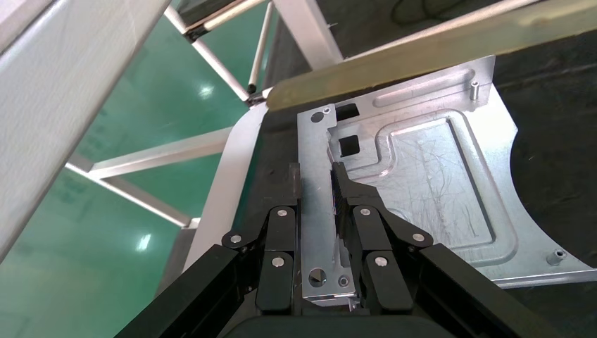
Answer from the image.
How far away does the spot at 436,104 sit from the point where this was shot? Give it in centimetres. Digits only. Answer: 20.8
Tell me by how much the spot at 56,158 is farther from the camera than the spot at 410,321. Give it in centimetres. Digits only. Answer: 3.4
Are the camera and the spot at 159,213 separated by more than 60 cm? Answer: Yes.
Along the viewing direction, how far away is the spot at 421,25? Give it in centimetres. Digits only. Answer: 86.4
